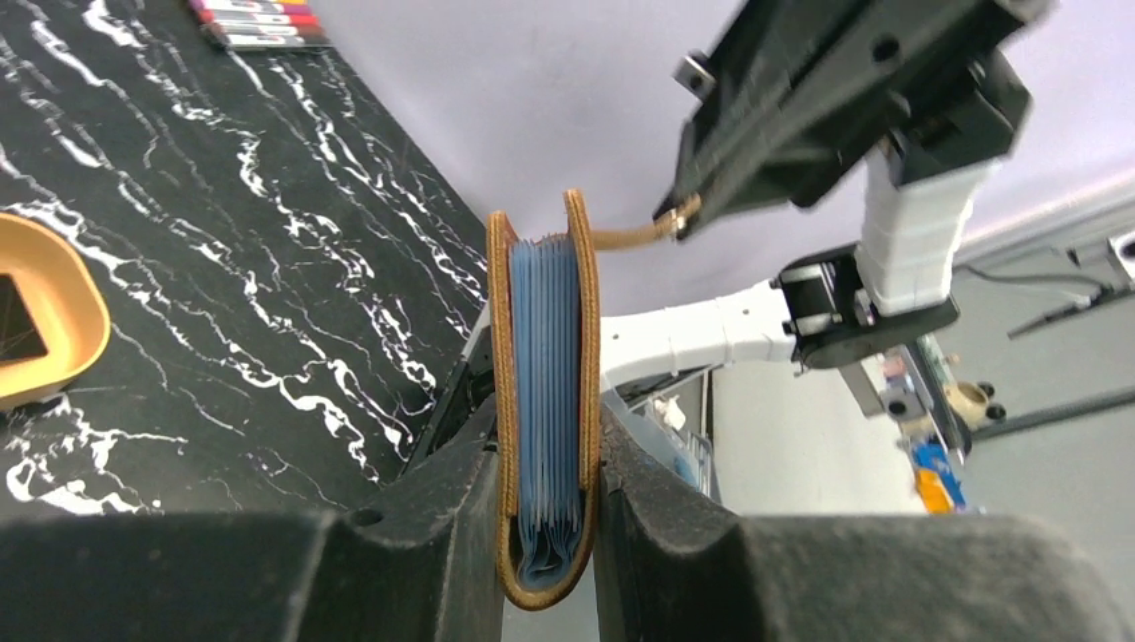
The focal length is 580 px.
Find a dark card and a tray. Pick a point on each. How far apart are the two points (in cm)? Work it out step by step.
Dark card: at (30, 348), depth ~ 33.1 cm
Tray: at (44, 266), depth ~ 34.3 cm
Difference in the image plane ~ 4.9 cm
Depth difference = 34.3 - 33.1 = 1.2 cm
Total distance = sqrt(difference in the image plane**2 + depth difference**2) = sqrt(4.9**2 + 1.2**2) = 5.0 cm
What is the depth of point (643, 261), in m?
0.818
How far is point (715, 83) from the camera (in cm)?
22.1
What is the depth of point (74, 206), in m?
0.385
